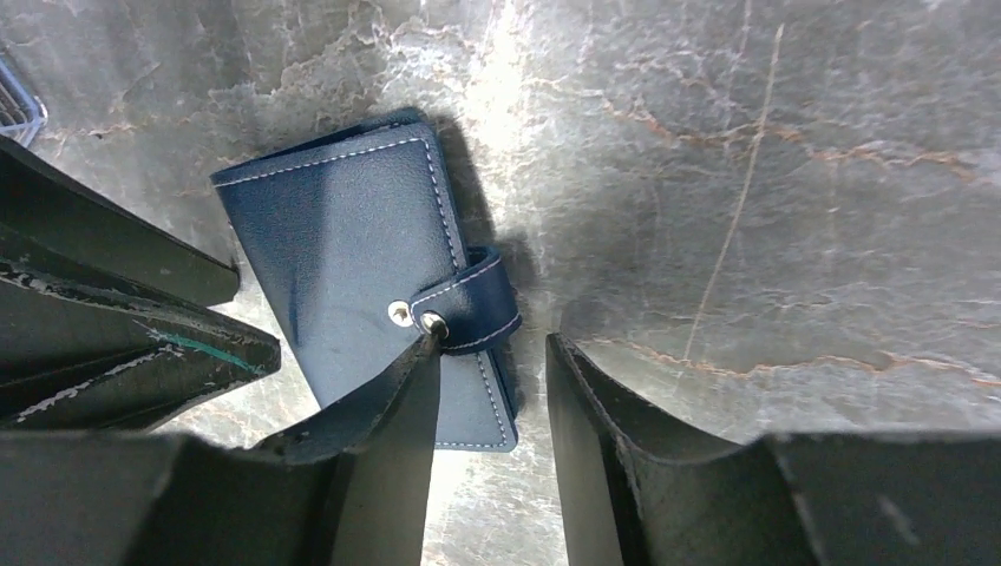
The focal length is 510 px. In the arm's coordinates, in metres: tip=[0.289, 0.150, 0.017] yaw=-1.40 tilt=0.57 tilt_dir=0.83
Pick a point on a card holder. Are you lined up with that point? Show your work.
Card holder: at (344, 248)
Where the gripper would land: (494, 343)
Offset right in the image: about -0.048 m
Offset up in the image: about 0.023 m
Image right, in the arm's axes = (cos(yaw), sin(yaw)) = (cos(-1.40), sin(-1.40)) = (0.170, -0.985)
Image up, in the arm's axes = (-sin(yaw), cos(yaw)) = (0.985, 0.170)
Move = offset right * image right + offset up * image up = -0.048 * (0.170, -0.985) + 0.023 * (0.985, 0.170) = (0.014, 0.051) m
Goal = tip + move = (0.289, 0.150) + (0.014, 0.051) = (0.303, 0.201) m
Distance to move = sqrt(0.014^2 + 0.051^2) = 0.053 m
Lined up (within 0.02 m)? 0.053 >= 0.02, so no
